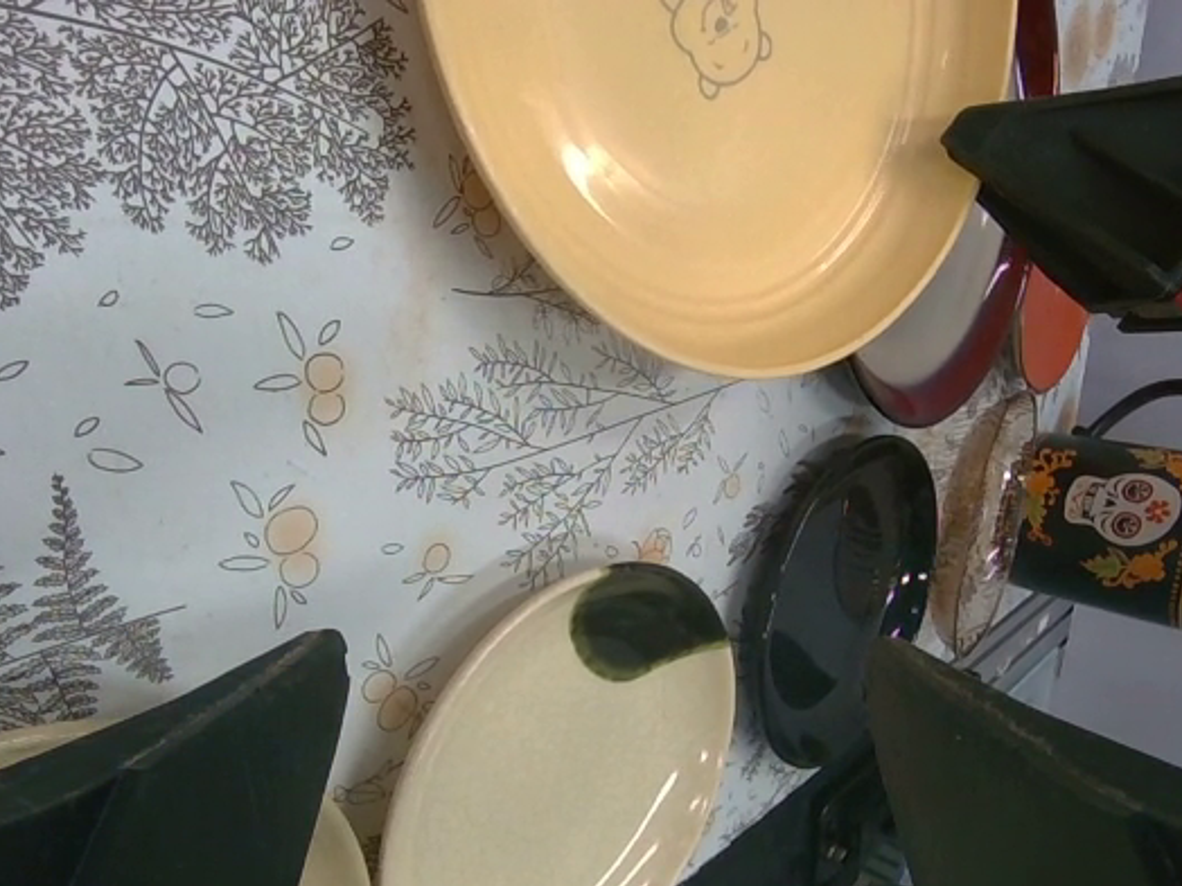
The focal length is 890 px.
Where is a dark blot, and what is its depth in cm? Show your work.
Pixel: (641, 618)
Edges: (573, 642), (703, 591)
Span in the image = √((703 - 573)² + (642 - 591)²) = 140 px
Actual span ≈ 4.7 cm
Depth = focal length · actual span / span in the image = 890 · 4.7 / 140 = 29.9 cm
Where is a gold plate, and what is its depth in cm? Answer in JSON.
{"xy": [727, 170], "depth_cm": 25.3}
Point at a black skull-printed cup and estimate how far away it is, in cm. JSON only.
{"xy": [1128, 530], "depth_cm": 49.3}
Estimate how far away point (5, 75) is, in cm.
14.4
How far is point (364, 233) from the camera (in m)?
0.197
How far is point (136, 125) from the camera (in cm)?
16.0
